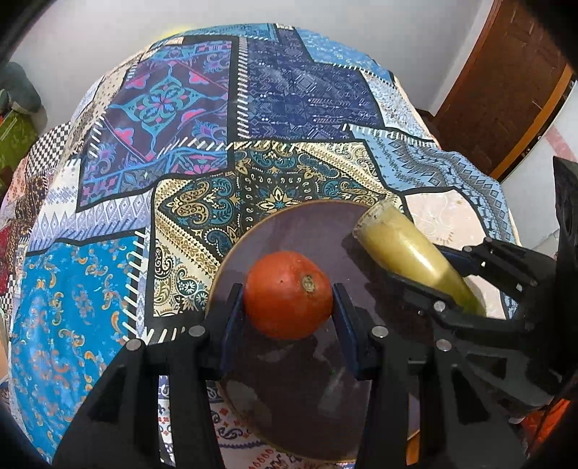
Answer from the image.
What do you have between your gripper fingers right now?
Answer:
A round orange-red fruit
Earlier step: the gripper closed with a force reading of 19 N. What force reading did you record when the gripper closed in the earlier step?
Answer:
19 N
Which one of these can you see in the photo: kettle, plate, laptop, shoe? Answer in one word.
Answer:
Plate
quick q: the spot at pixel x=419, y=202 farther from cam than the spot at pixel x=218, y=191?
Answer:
Yes
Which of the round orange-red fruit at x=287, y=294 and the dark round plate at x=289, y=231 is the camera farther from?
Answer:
The dark round plate
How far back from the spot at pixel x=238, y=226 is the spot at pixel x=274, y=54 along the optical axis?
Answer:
About 10.6 cm
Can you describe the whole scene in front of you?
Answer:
A dark round plate sits on a cloth with a colorful patchwork pattern of blue, cream and black. My black gripper is over the plate with a round orange-red item between its fingers, and a yellowish elongated item is at the plate's edge on the right. Part of a brown wooden surface shows in the upper right corner.
